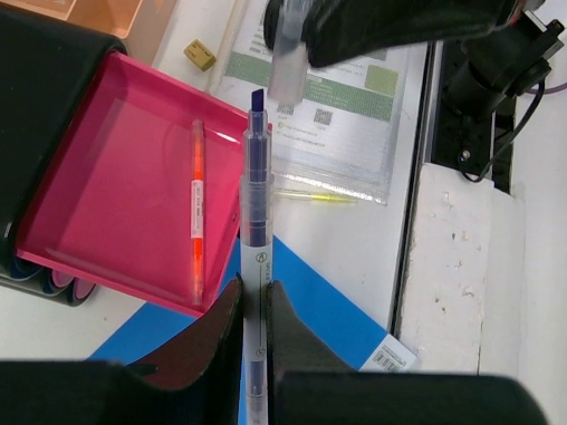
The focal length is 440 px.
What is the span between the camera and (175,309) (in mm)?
307

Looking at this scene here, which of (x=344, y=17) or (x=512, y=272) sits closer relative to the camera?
(x=344, y=17)

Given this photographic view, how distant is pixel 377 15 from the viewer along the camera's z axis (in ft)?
0.402

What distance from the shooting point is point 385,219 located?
498mm

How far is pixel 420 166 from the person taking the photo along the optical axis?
1.729 feet

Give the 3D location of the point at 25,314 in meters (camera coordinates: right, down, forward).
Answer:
(-0.251, 0.098, 0.410)

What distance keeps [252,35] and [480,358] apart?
0.465 m

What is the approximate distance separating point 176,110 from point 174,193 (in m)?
0.072

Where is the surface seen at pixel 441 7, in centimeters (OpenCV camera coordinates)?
(5.1, -6.6, 14.4)

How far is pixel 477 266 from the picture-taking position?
489mm

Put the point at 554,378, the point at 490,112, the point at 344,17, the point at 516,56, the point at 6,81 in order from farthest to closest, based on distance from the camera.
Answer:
the point at 490,112
the point at 554,378
the point at 516,56
the point at 6,81
the point at 344,17

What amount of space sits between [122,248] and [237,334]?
25.7 centimetres

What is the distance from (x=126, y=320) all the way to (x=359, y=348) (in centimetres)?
23.2

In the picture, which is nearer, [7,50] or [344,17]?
[344,17]

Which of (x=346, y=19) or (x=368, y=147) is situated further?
(x=368, y=147)

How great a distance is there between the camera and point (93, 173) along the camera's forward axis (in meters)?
0.335

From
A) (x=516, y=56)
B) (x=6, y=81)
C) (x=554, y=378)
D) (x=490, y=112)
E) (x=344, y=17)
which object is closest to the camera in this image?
(x=344, y=17)

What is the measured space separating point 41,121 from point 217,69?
28.2 centimetres

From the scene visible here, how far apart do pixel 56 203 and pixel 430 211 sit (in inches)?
15.16

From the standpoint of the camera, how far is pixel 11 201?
10.49 inches

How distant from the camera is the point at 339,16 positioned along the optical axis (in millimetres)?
109

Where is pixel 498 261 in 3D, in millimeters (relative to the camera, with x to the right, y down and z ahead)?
(250, 57, 508)

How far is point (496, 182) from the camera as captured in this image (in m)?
0.557
